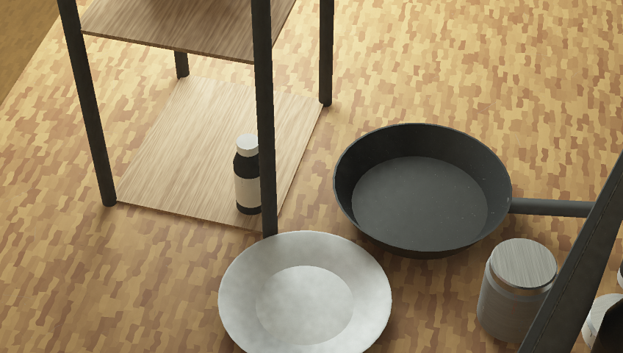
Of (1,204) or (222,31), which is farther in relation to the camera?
(1,204)

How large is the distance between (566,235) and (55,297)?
66.9 cm

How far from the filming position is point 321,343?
114.0cm

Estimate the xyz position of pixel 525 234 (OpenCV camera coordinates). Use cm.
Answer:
(28.6, 7.7, 126.9)

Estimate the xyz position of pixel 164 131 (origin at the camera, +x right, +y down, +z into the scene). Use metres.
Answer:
(-0.217, -0.067, 1.400)

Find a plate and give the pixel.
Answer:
(304, 296)

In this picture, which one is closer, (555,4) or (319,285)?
(319,285)

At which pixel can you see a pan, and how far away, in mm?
[430,190], 1319 mm

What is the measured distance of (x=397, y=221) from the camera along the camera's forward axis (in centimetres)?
127.8

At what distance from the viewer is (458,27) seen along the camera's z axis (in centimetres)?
158.9

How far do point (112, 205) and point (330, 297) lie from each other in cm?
33.6

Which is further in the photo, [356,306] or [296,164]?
[296,164]

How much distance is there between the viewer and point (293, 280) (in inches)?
47.54

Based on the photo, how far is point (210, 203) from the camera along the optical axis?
51.14 inches

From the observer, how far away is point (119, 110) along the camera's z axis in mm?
1440

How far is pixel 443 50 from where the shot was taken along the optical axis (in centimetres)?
154.6

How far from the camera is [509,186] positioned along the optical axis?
1269mm

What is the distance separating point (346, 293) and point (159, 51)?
1.876 feet

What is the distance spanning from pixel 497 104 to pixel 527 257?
0.407m
